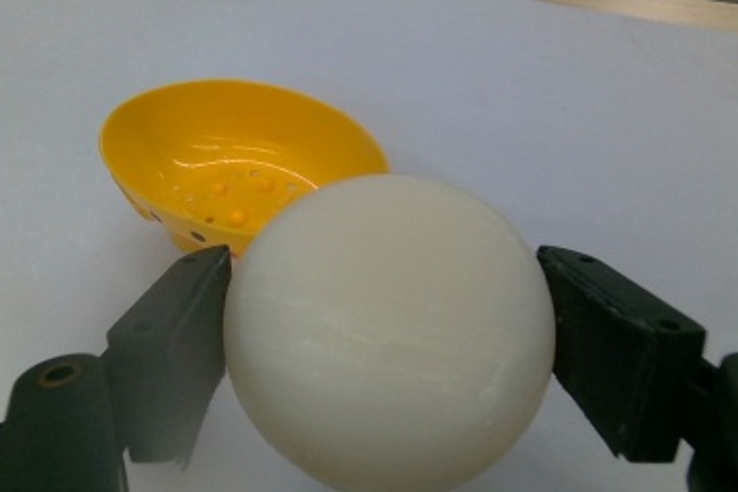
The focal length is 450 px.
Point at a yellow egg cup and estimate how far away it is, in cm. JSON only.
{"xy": [222, 148], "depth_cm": 20.6}
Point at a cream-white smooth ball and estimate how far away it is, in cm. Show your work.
Position in the image: (390, 324)
Edge pixels: (226, 334), (552, 334)
Apparent span = 552 - 226 = 326 px
True span ≈ 5.6 cm
Depth = focal length * true span / apparent span = 450 * 5.6 / 326 = 7.7 cm
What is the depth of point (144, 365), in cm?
6.4
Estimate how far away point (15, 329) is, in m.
0.197
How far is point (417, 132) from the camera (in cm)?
25.0
